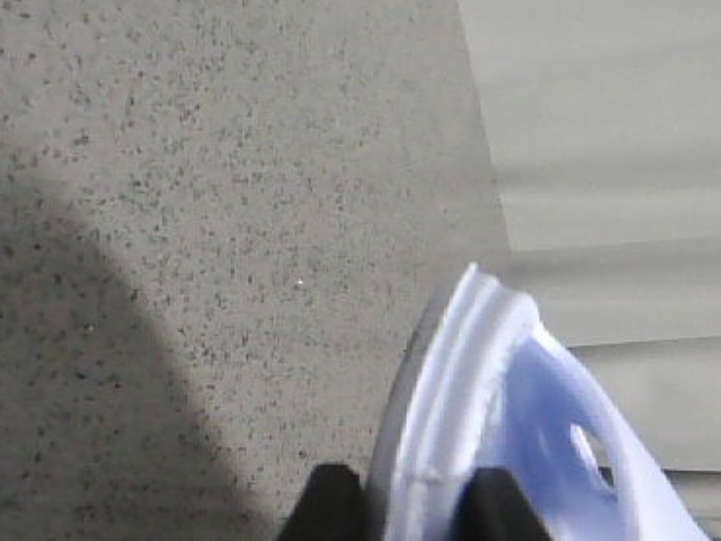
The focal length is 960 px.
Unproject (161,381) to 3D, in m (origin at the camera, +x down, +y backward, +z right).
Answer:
(0.031, -0.272, -0.055)

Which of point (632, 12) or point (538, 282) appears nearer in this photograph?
point (632, 12)

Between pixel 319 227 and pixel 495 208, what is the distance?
13.30 inches

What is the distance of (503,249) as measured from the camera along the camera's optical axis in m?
0.72

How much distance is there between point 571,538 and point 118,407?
13.7cm

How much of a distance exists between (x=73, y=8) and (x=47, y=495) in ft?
0.38

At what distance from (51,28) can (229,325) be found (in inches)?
4.41

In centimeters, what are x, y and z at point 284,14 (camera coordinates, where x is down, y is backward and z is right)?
(-9.3, -35.3, -2.8)

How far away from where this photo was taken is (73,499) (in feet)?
0.77

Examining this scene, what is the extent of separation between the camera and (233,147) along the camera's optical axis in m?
0.31

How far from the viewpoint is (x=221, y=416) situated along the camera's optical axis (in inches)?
11.95

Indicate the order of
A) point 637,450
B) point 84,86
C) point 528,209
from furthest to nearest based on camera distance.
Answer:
point 528,209 > point 84,86 > point 637,450

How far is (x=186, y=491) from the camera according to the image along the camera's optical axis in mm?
282

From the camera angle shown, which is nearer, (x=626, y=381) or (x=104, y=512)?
(x=104, y=512)

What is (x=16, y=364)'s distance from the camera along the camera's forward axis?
0.22m

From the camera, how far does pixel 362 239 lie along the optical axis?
426 mm

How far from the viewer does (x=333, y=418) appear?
39.0 centimetres

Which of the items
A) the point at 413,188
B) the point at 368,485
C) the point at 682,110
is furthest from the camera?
the point at 682,110

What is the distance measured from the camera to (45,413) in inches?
8.88

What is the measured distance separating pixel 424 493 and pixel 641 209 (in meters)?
0.64

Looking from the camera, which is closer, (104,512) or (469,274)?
(469,274)

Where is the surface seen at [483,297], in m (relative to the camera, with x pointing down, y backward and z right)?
(0.004, -0.136, 0.017)
